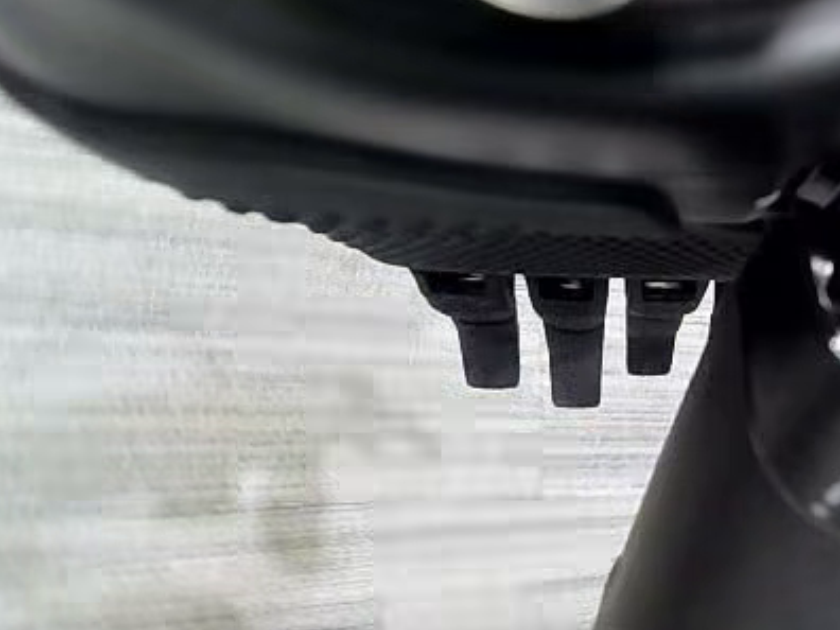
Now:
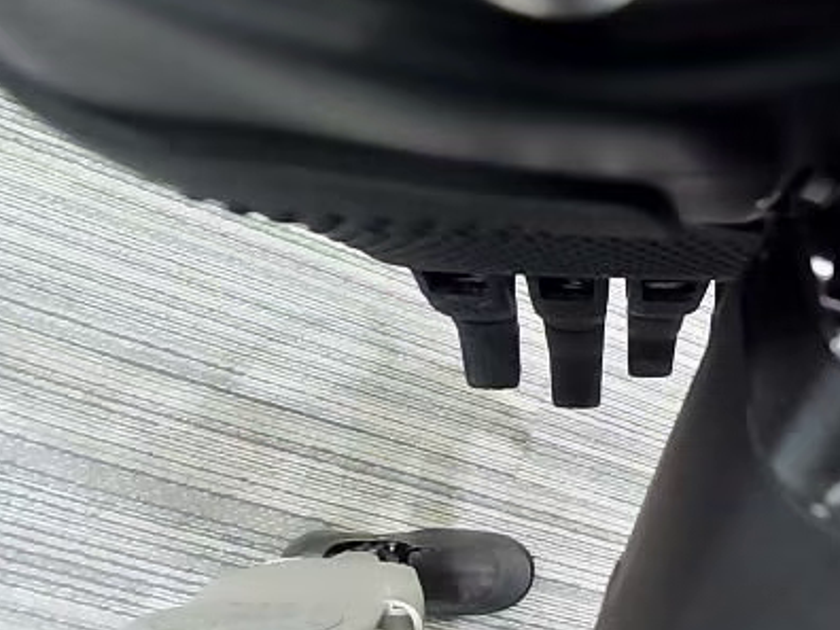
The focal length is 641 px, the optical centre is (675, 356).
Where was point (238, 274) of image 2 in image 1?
[239, 396]
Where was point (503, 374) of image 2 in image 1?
on the gripper
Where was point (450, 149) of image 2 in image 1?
on the gripper
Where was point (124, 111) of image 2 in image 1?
on the gripper
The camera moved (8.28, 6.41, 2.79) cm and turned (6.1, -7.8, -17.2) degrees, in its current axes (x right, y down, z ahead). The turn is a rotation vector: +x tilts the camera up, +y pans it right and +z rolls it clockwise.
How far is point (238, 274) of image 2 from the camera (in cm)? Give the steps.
In image 1: (239, 396)
Lens distortion: small
Corrected for the turn = (239, 396) rotated by (-6.1, 7.8, 17.2) degrees = (352, 349)
Parallax in x = 352 - 238 = 114 px
Pixels from centre = 352 - 675 = -323 px
Depth = (focal length · move right - pixels from centre · move ahead) / parallax = (641 · 8.28 - (-323) · 2.79) / 114 = (5307.48 - (-901.17)) / 114 = 6208.65 / 114 = 54.5 cm
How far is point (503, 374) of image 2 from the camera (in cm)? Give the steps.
In image 1: it moves with the camera, so can't triangulate
Estimated depth ≈ 16.0 cm
